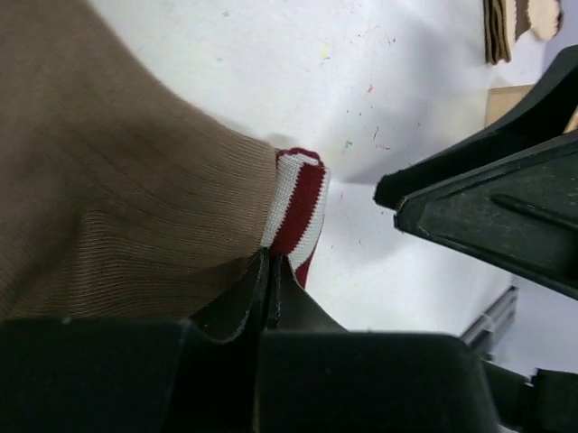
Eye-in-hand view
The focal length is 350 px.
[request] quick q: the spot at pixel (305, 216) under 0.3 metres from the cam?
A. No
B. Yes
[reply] B.
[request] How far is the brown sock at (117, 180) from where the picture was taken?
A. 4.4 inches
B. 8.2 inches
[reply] A.
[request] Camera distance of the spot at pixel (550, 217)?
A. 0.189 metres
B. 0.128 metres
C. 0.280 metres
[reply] B.
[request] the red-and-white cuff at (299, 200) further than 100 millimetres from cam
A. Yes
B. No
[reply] A.
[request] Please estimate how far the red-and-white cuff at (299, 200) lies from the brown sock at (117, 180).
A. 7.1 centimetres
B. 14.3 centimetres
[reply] A.
